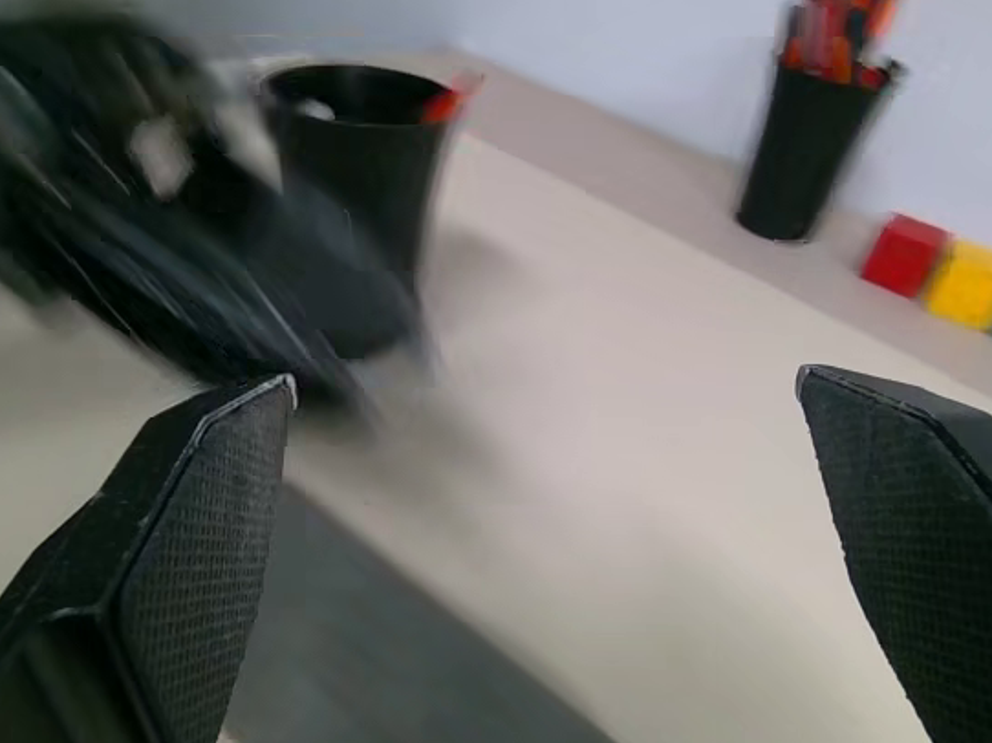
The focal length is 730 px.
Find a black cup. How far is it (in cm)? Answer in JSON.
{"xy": [784, 198], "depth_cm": 51.0}
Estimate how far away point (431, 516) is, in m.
0.26
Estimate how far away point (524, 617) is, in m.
0.23
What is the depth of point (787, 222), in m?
0.52
